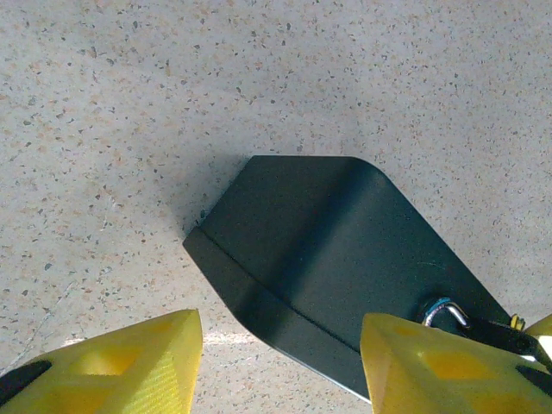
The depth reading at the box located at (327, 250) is 12.5cm.
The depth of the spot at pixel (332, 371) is 12.8cm.
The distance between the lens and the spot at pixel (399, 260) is 13.7cm.
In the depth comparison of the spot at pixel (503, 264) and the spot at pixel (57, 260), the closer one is the spot at pixel (57, 260).
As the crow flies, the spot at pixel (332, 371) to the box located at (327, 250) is 4.7cm.
